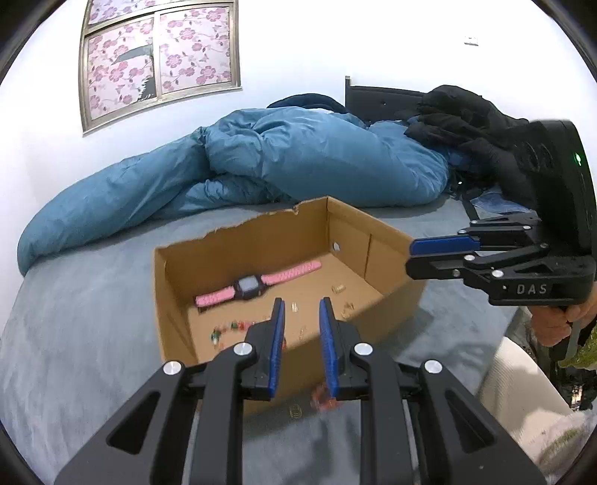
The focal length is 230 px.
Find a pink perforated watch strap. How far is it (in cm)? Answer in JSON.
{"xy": [313, 265], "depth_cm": 40.7}
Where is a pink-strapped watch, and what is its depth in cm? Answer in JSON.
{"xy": [249, 287], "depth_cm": 34.7}
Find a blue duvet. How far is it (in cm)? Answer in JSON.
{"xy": [270, 154], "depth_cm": 50.0}
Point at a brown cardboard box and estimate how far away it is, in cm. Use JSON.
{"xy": [361, 253], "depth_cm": 36.1}
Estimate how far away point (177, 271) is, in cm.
30.2
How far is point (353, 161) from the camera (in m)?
0.491
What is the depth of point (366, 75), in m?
1.240
